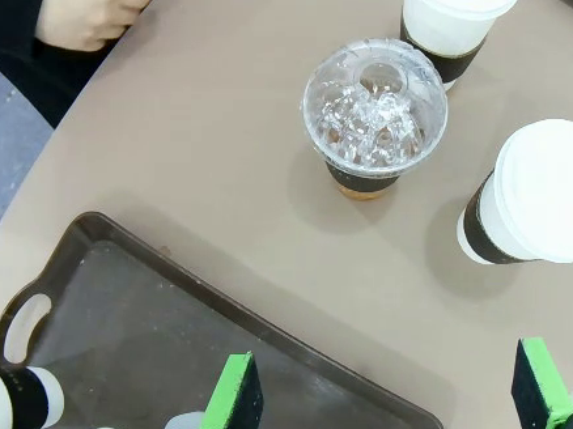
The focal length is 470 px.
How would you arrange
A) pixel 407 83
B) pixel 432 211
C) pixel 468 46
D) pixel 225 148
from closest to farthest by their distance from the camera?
pixel 407 83, pixel 468 46, pixel 432 211, pixel 225 148

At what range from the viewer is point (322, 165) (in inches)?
17.22

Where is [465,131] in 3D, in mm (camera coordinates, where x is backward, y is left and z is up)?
(-431, -172, 81)

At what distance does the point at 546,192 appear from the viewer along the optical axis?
24.8 centimetres

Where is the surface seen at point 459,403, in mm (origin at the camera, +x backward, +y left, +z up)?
(-381, -153, -170)

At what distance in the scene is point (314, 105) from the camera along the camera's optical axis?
0.918 feet

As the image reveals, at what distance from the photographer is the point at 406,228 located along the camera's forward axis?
418 mm

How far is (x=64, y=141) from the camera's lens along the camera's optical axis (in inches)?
18.51

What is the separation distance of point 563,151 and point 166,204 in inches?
13.49

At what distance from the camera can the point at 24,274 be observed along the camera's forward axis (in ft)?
1.46

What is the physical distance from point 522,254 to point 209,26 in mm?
385

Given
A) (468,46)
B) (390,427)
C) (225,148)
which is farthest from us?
(225,148)

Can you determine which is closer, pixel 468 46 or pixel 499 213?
pixel 499 213

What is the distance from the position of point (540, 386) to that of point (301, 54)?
0.42 metres

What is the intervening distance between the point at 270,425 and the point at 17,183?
4.717ft

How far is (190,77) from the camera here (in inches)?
18.49

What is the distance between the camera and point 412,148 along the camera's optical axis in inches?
10.80

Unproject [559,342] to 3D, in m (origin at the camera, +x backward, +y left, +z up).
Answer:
(-0.381, -0.254, -0.121)

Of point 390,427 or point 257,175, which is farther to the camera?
point 257,175

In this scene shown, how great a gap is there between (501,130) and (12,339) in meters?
0.54

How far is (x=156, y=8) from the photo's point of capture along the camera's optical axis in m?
0.49

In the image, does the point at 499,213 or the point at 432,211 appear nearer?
the point at 499,213

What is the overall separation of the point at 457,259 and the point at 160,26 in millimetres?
395
